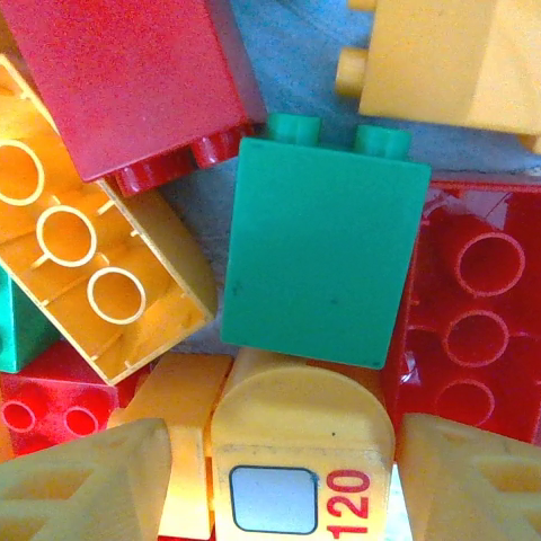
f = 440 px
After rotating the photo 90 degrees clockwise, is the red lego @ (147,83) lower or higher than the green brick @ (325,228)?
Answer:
higher
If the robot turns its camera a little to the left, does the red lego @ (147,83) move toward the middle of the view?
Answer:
yes
